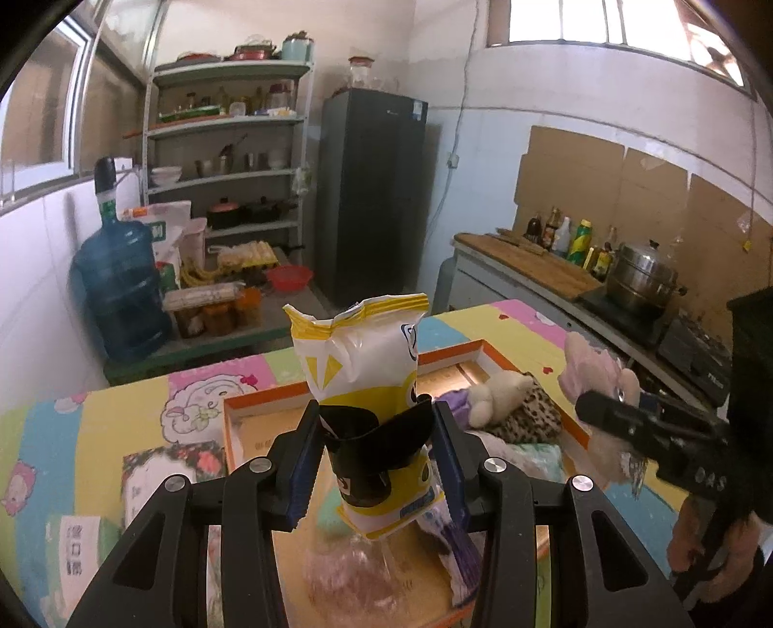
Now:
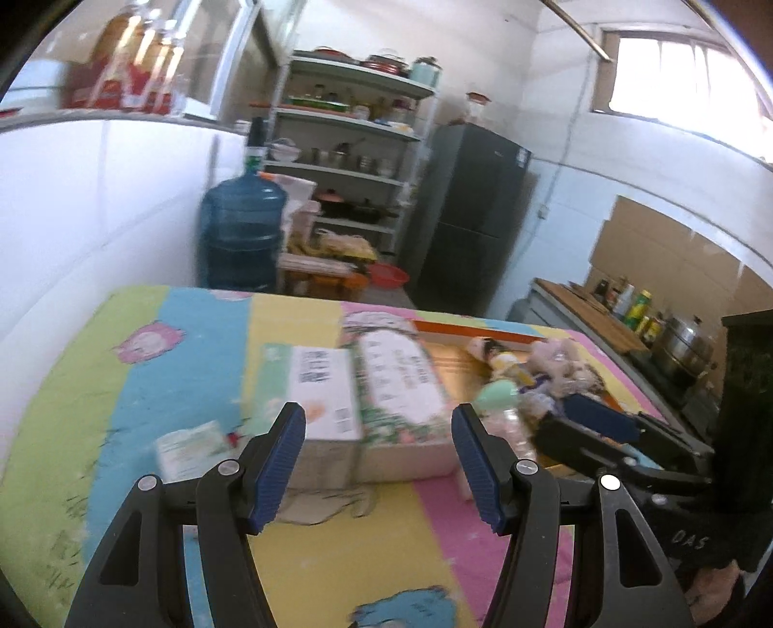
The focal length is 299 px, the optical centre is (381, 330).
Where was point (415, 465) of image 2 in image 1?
out of view
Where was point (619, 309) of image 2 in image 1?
[559, 246]
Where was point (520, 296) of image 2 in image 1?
[445, 256]
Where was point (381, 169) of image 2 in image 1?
[272, 161]
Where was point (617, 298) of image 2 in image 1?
[554, 235]
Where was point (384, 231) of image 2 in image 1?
[287, 225]
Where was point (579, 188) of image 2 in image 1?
[487, 127]
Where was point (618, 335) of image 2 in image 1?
[564, 278]
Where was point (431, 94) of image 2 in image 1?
[307, 70]
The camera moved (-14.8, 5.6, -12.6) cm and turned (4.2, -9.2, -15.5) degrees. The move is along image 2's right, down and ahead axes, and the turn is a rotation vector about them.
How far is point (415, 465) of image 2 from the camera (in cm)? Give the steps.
Match in image 1: out of view, so can't triangulate
Depth ≈ 20.0 cm
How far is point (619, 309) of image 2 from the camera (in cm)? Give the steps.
Match in image 1: (559, 246)
Lens distortion: too large to triangulate
Depth ≈ 120.8 cm
